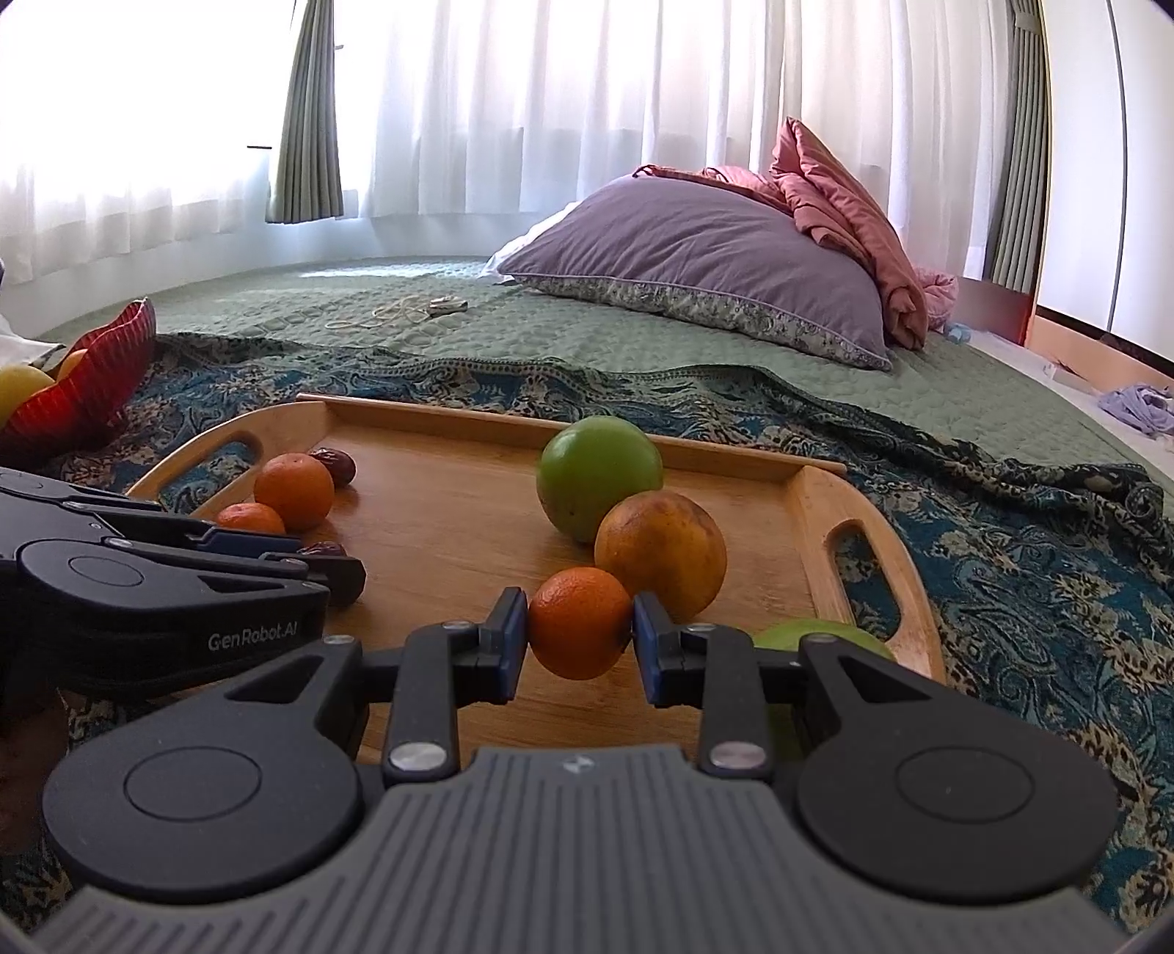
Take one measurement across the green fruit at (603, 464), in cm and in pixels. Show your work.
True span ≈ 5.6 cm
Endpoints: (545, 513), (643, 432)
Span in pixels = √((643 - 545)² + (513 - 432)²) = 127 px
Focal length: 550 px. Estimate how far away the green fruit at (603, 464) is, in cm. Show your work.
Depth = focal length · true span / span in pixels = 550 · 5.6 / 127 = 24.3 cm
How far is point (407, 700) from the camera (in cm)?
7.0
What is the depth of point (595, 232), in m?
0.887
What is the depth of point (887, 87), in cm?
110.2
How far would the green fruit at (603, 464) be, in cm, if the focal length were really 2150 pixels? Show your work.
Depth = focal length · true span / span in pixels = 2150 · 5.6 / 127 = 94.8 cm
